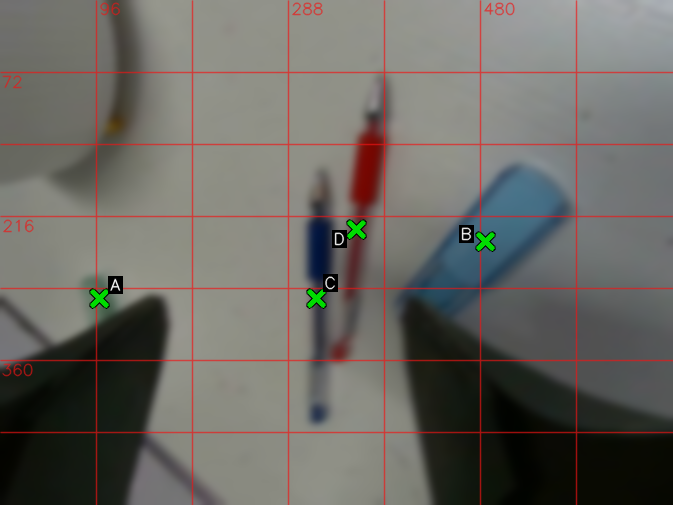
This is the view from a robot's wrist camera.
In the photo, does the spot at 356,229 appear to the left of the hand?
no

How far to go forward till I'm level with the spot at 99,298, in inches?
4.8 inches

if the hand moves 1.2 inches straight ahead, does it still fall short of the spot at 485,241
yes

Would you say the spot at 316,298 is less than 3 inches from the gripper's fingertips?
no

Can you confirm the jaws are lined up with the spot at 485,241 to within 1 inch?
no

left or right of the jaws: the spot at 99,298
left

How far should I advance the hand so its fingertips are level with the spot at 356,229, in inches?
3.0 inches

